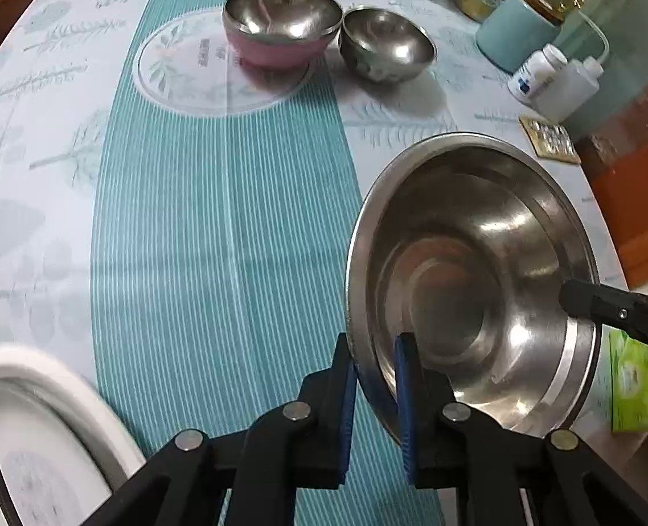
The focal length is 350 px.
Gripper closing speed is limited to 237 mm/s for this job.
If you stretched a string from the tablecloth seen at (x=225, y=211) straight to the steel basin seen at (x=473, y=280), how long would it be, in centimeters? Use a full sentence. The segment joining the tablecloth seen at (x=225, y=211) and the steel basin seen at (x=473, y=280) has a length of 18.4 cm.
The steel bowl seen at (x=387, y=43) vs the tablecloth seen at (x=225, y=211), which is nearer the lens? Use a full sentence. Of the steel bowl seen at (x=387, y=43) and the tablecloth seen at (x=225, y=211), the lower depth value goes to the tablecloth.
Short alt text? Robot gripper at a metal basin on a patterned tablecloth
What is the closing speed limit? 237 mm/s
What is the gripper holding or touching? The gripper appears to be grasping the rim of a large metal basin.
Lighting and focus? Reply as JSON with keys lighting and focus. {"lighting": "soft indoor light with bright reflections on metal", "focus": "mostly sharp"}
